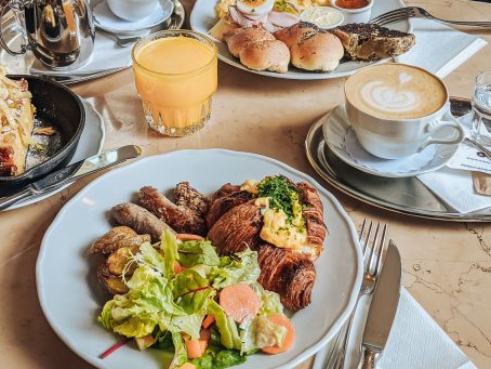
1. Please report the distance between the lens and the coffee saucer @ [379, 165].
A. 19 in
B. 38 in
B
2. How far from the camera would you say the glass of orange juice @ [175, 80] is?
A. 40 in
B. 19 in
A
3. Is point [251, 234] in front of the silver serving tray @ [28, 58], as seen from the camera?
A. No
B. Yes
B
4. How much distance separates the camera from the cappuccino cup @ [399, 110]?
A. 55 in
B. 26 in
C. 18 in
D. 38 in
D
5. Please report the distance between the lens and the silver teapot @ [54, 11].
A. 42 in
B. 19 in
A
